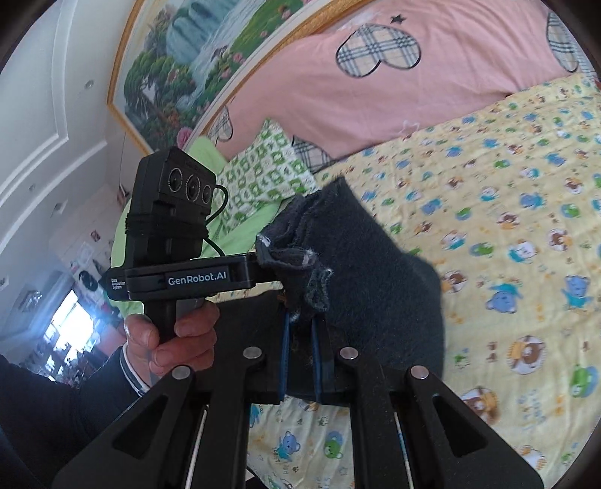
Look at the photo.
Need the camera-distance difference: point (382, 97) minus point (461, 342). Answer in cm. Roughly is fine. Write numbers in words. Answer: Thirty-one centimetres
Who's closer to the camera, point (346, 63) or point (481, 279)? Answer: Point (481, 279)
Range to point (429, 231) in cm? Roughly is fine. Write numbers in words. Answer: Twenty-eight centimetres
